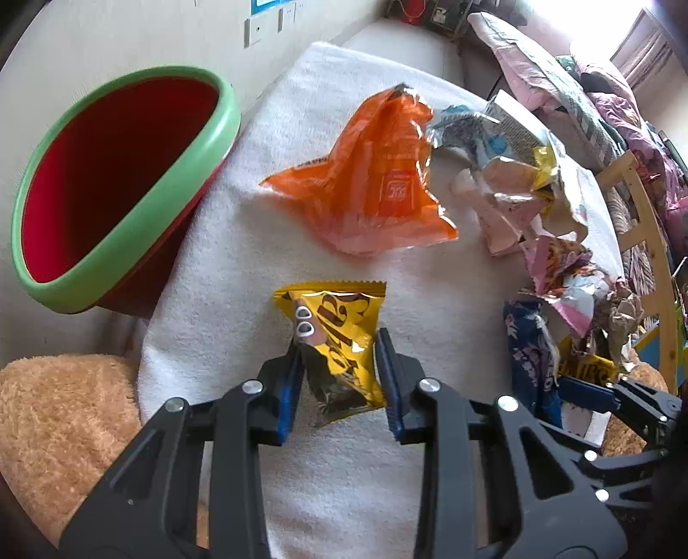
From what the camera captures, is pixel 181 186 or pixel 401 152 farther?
pixel 401 152

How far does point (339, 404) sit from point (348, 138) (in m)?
0.138

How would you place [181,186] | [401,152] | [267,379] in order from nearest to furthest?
[267,379], [181,186], [401,152]

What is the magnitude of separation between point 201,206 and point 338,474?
0.572ft

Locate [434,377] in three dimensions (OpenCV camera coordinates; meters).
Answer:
(0.055, 0.063, 0.141)

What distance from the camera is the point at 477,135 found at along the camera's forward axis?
0.180m

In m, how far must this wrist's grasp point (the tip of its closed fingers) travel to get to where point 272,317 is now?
0.039

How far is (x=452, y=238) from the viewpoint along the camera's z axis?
0.413 ft

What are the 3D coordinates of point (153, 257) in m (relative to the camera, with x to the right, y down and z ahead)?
(-0.105, -0.007, 0.120)

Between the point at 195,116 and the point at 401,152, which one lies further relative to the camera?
the point at 195,116

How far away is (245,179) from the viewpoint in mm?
157

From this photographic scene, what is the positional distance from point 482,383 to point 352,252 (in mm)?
120

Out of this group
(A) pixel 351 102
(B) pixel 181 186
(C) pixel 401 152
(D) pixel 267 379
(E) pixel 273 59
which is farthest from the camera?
(E) pixel 273 59

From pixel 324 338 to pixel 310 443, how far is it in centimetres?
7.0

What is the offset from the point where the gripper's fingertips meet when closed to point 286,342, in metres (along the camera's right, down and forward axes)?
(-0.029, 0.002, 0.002)

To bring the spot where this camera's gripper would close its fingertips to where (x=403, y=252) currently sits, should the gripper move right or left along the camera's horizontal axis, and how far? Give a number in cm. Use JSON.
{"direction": "right", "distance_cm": 3.9}

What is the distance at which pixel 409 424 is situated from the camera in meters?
0.065

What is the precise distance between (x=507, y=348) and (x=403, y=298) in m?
0.089

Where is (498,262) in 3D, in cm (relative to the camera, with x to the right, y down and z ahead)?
(11.9, -0.6, 17.8)

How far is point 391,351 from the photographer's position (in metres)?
0.098

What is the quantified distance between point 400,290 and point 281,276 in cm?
7.0

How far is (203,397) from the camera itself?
11.2 centimetres

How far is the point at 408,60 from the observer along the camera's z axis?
3.700 feet

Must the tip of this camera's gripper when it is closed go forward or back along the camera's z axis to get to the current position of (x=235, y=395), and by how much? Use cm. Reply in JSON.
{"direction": "back", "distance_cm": 5.9}

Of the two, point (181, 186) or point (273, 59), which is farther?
point (273, 59)

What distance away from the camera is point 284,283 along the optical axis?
0.143m

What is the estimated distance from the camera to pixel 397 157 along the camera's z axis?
0.138 m
